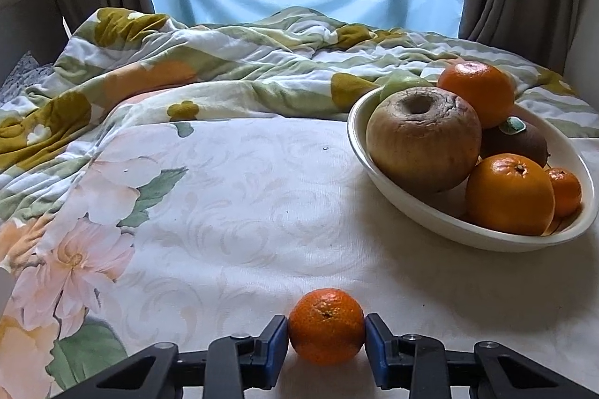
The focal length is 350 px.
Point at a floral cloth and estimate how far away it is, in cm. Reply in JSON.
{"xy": [243, 217], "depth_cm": 22.1}
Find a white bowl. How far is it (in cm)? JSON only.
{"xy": [585, 217], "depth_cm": 18.2}
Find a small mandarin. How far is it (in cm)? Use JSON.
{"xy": [327, 326], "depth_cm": 13.6}
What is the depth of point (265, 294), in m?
0.185
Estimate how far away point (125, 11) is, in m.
0.752
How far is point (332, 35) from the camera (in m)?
0.913
